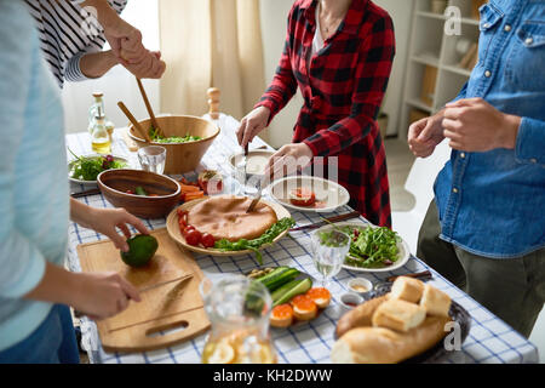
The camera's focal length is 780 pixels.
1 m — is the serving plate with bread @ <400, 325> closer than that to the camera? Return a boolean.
false
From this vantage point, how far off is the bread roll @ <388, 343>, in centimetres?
Somewhere near 165.1 cm.
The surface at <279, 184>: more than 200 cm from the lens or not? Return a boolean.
true
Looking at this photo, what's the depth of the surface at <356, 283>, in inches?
Around 77.4 in.
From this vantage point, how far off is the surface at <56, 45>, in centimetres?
Roughly 248.0 cm from the viewpoint.
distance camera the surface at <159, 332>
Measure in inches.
I'd estimate 70.3 in.
